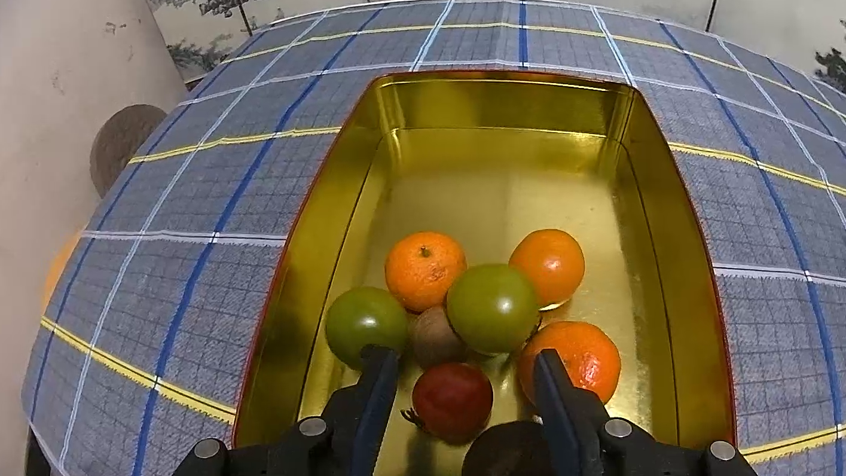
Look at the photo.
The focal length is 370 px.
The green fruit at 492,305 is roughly 3.4 centimetres across.
